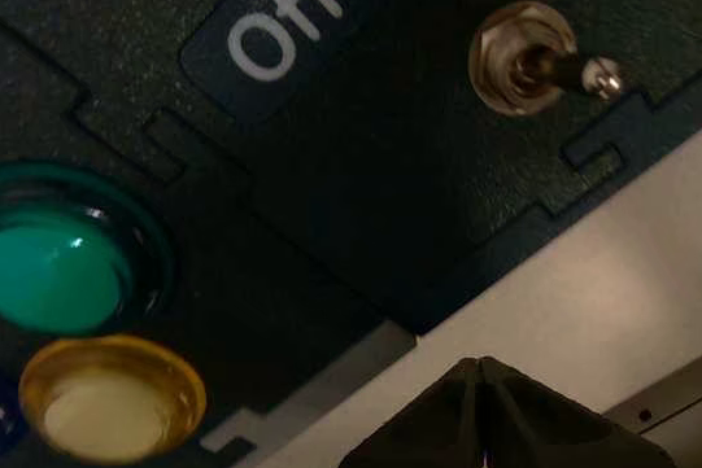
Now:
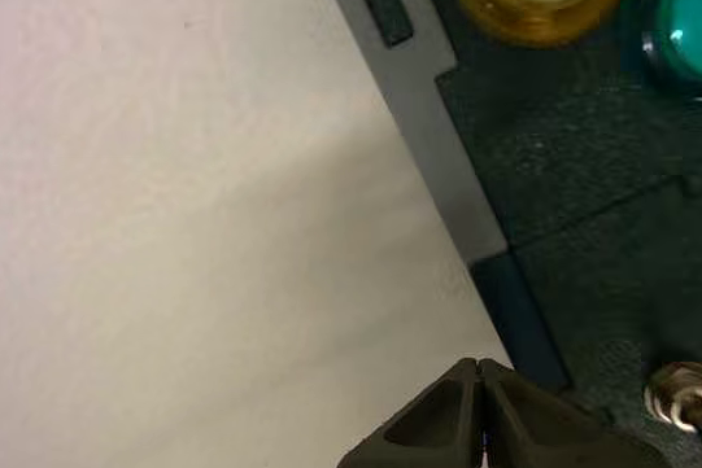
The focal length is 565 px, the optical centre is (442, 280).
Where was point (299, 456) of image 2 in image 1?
out of view
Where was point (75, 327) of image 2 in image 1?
out of view
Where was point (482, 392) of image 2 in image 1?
on the gripper
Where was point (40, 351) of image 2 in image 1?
out of view
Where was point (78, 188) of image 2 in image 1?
out of view
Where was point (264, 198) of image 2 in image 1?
out of view
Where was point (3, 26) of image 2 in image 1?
out of view
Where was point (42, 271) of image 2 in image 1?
out of view
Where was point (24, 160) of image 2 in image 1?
out of view
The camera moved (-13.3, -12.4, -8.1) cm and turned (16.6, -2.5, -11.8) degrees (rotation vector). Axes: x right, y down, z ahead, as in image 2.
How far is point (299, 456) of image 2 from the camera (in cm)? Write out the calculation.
Same point in image 1: out of view, so can't triangulate
Depth ≈ 24.1 cm
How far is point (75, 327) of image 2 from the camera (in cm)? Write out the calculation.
Same point in image 1: out of view, so can't triangulate
Depth ≈ 22.3 cm
